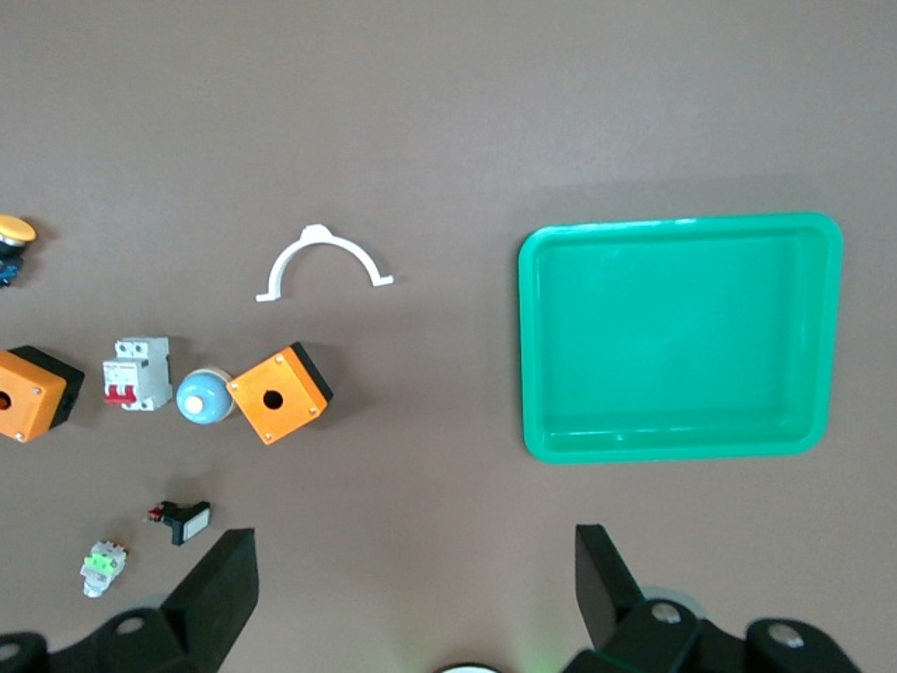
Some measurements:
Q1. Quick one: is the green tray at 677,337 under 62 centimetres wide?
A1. Yes.

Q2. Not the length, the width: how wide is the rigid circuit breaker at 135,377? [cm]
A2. About 6.6 centimetres.

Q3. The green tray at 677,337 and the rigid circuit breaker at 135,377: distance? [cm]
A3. About 58.8 centimetres.

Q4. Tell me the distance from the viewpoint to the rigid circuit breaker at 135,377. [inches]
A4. About 22.3 inches.

